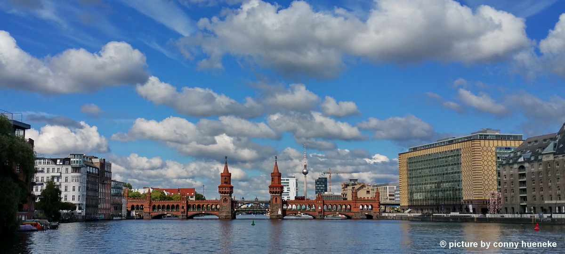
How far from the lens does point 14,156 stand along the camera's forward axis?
7888 centimetres

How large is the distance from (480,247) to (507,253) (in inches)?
342

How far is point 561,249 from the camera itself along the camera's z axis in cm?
6919

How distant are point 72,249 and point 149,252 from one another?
383 inches

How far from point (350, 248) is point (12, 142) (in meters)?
48.2

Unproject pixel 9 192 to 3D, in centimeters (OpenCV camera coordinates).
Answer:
(-3608, 866, 7694)

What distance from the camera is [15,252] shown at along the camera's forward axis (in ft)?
211

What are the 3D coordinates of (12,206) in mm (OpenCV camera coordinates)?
(-36035, 10538, 77500)

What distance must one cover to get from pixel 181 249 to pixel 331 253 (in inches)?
797

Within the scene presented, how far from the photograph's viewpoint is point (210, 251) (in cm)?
7488

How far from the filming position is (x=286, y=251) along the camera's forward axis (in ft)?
249

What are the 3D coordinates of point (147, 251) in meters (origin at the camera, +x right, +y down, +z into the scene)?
(-17.07, 15.79, 73.62)

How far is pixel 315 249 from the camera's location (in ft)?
255

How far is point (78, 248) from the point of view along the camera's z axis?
75938mm

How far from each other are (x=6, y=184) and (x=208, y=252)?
28.7 meters

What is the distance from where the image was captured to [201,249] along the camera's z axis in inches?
3088

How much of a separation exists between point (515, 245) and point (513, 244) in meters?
1.47

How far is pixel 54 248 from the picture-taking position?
74000 millimetres
